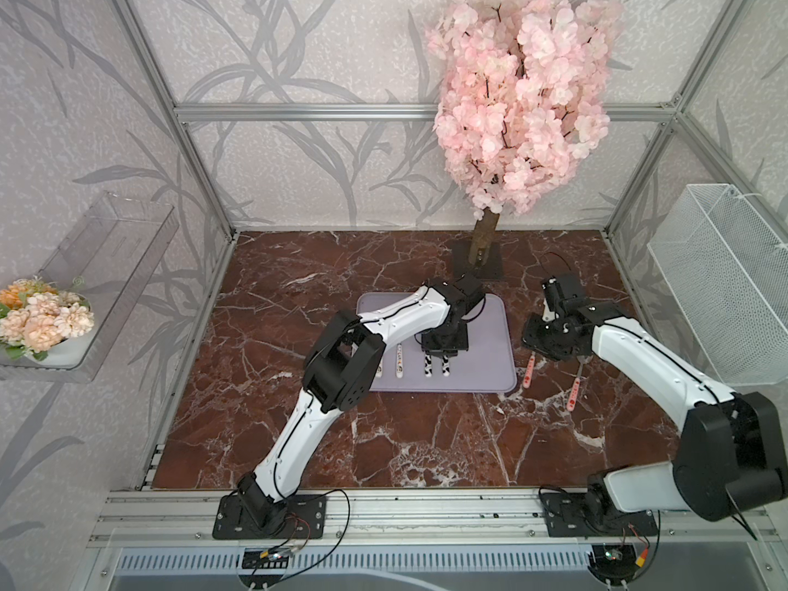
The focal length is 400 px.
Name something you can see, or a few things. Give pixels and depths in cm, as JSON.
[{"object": "pink handle fork", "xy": [526, 384], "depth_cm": 91.0}, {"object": "dark metal tree base", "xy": [463, 269], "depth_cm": 113.1}]
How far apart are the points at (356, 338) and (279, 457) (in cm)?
22.3
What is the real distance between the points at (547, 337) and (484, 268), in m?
0.401
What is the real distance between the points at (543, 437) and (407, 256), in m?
0.576
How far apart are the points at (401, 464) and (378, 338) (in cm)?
37.9
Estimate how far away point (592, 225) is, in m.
1.277
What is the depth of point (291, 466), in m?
0.622
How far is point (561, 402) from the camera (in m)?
0.893
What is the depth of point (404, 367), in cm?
94.0
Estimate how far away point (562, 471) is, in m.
0.810
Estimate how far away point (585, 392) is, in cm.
90.9
